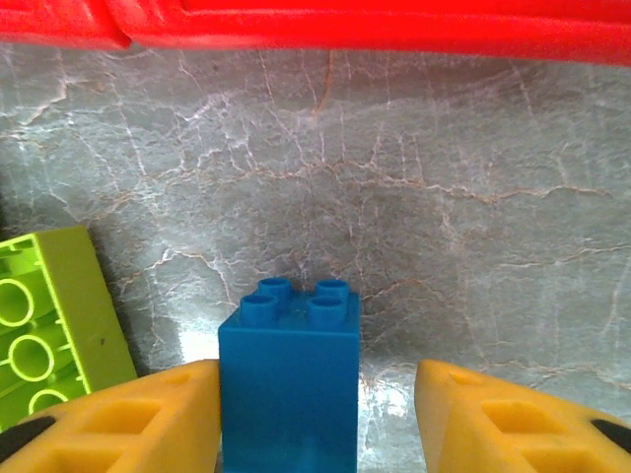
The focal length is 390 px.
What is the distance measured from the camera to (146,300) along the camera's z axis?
0.397 feet

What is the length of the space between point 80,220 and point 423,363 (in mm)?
109

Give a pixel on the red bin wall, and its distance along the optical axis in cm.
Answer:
(315, 20), 7.2 cm

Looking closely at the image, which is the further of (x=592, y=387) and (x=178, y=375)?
(x=592, y=387)

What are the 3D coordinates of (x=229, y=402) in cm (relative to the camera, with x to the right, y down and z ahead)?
(-2.0, 3.8, 8.7)

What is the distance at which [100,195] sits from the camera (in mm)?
118

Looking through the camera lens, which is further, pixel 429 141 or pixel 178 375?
pixel 429 141

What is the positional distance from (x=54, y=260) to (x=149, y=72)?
0.193 ft

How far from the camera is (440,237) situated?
109 mm

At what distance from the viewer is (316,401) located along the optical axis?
0.277 feet

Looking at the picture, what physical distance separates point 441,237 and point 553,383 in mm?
54

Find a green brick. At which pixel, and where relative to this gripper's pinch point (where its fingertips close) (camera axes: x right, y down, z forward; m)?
(49,315), offset (-0.076, -0.012, 0.014)

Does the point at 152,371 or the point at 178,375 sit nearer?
the point at 178,375

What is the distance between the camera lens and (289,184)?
0.366 feet

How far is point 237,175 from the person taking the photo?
0.370 ft

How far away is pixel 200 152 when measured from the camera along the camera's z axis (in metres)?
0.113

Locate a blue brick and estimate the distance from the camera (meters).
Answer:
(288, 383), 0.085 meters

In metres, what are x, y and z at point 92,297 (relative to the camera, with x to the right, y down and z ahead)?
(-0.064, 0.018, 0.108)

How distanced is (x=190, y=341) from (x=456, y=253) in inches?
3.36

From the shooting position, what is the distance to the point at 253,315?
0.087 m
